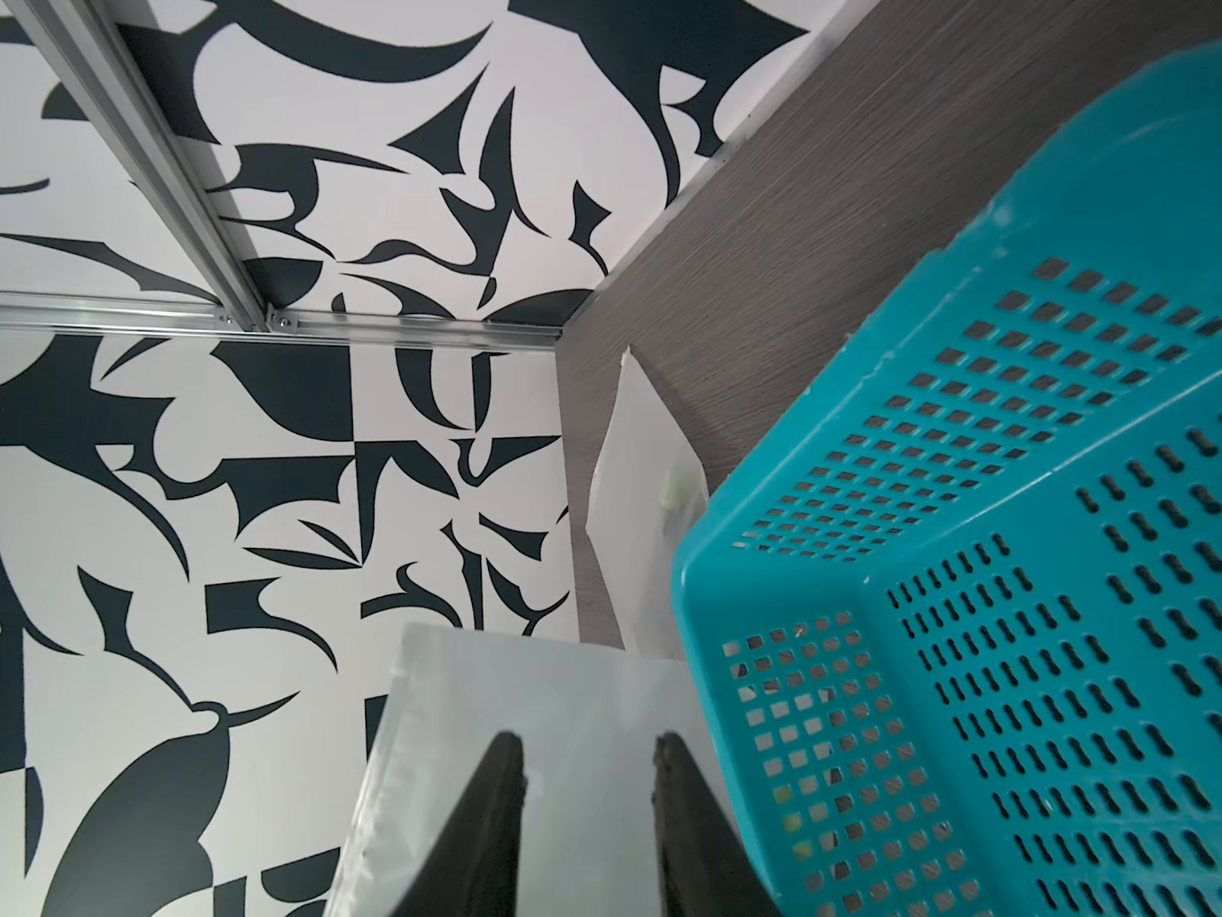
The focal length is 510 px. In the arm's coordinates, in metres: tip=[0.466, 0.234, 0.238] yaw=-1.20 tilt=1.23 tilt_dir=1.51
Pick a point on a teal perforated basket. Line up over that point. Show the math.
Teal perforated basket: at (1018, 571)
Where the gripper would land: (1199, 617)
Gap right in the image ≈ -0.055 m
Gap up in the image ≈ 0.001 m
Image right, in the arm's axes = (cos(yaw), sin(yaw)) = (cos(-1.20), sin(-1.20)) = (0.362, -0.932)
Image up, in the arm's axes = (-sin(yaw), cos(yaw)) = (0.932, 0.362)
Move = gap right * image right + gap up * image up = -0.055 * (0.362, -0.932) + 0.001 * (0.932, 0.362) = (-0.019, 0.052) m
Goal = tip + move = (0.466, 0.234) + (-0.019, 0.052) = (0.447, 0.286) m
Length of the move = sqrt((-0.019)^2 + 0.052^2) = 0.055 m
Lined up before the move (within 0.02 m)? 0.055 >= 0.02, so no
